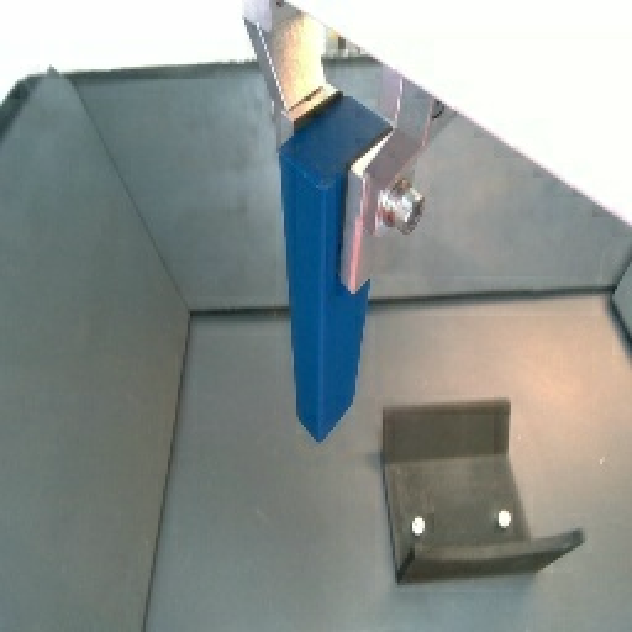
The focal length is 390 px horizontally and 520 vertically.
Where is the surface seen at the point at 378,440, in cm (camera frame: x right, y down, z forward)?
(7.0, 9.1, 38.2)

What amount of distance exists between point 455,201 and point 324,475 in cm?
27.1

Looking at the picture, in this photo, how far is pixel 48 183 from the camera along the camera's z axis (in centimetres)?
36.2

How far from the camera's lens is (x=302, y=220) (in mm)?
137

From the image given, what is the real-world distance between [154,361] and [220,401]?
0.242 ft

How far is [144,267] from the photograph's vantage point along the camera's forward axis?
1.378ft

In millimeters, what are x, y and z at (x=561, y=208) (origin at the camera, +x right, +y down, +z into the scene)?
(291, -95, 440)

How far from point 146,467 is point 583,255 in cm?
50.8

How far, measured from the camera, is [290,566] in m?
0.330

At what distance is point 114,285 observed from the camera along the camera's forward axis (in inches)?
15.12

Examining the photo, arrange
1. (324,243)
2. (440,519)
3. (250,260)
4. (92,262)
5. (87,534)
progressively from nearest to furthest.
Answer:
(324,243) → (87,534) → (440,519) → (92,262) → (250,260)

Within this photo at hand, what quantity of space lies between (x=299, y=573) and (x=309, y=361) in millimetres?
207

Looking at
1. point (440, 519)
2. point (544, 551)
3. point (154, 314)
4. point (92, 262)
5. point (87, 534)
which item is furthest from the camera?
point (154, 314)

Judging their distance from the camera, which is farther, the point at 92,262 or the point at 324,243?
the point at 92,262

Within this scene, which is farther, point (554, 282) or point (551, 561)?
point (554, 282)

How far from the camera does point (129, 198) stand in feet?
1.424

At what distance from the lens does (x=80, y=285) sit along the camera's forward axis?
13.97 inches

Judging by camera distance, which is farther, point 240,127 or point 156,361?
point 240,127

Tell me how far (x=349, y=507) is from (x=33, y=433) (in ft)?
0.858

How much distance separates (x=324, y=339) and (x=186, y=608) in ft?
0.830

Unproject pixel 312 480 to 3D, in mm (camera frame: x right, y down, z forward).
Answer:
(4, 115, 365)

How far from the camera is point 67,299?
342mm

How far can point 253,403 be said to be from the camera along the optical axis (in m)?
0.404
